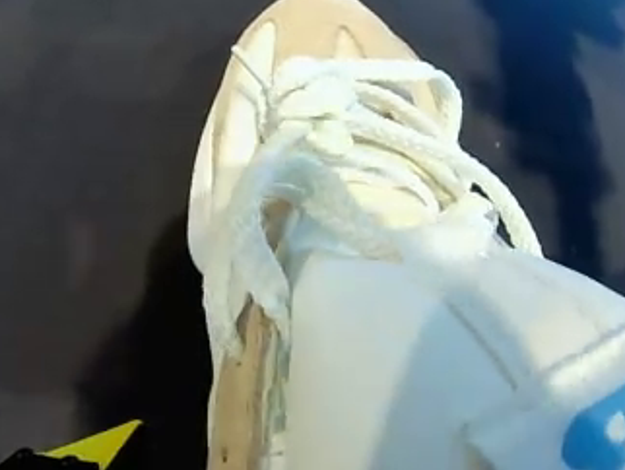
Query: What's the range from the camera to the surface at <206, 0>, in inches? Number only.
Result: 7.7
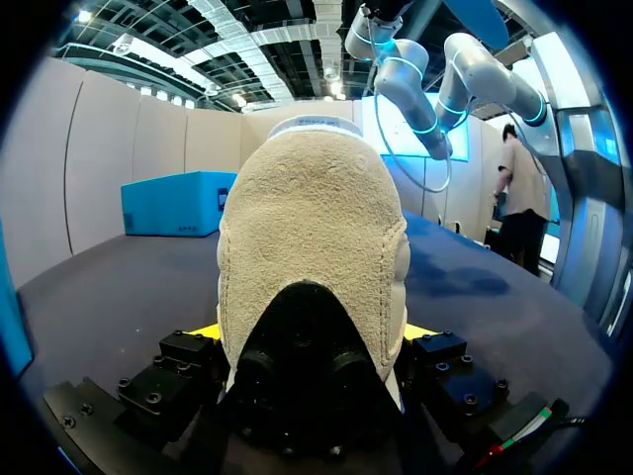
Query: What's the range from the camera to the surface at <459, 177>, in inches? Number only.
Result: 70.9
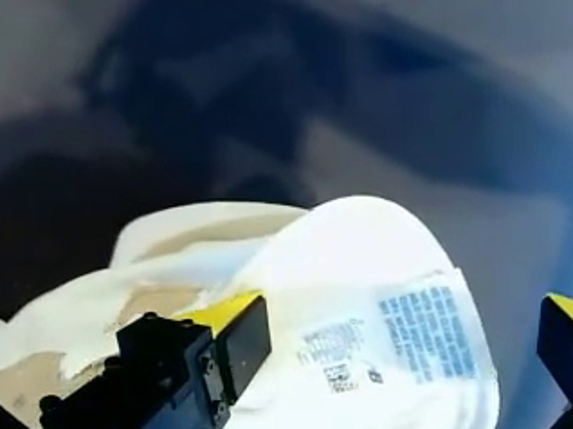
Query: What's the range from the camera to the surface at <408, 91>, in inches? Number only.
Result: 8.8
